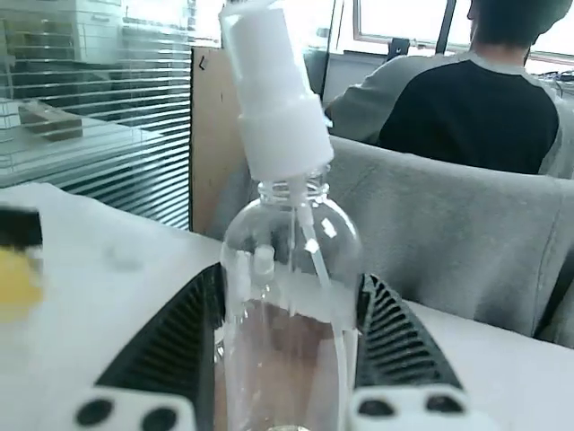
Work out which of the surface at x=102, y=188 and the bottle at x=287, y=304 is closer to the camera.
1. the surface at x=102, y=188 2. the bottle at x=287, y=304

2. the bottle at x=287, y=304

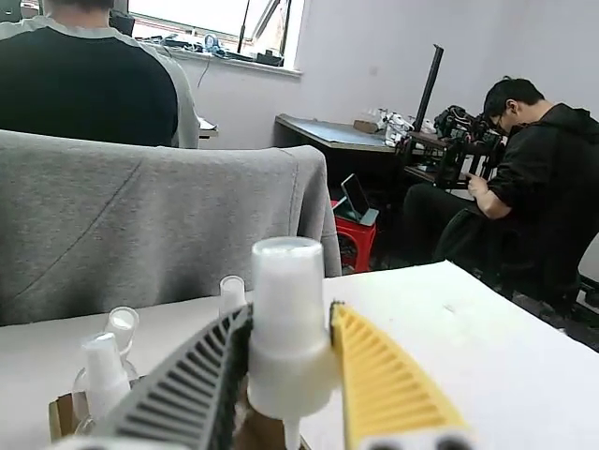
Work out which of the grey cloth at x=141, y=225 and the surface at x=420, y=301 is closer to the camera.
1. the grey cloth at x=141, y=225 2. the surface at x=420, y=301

1. the grey cloth at x=141, y=225

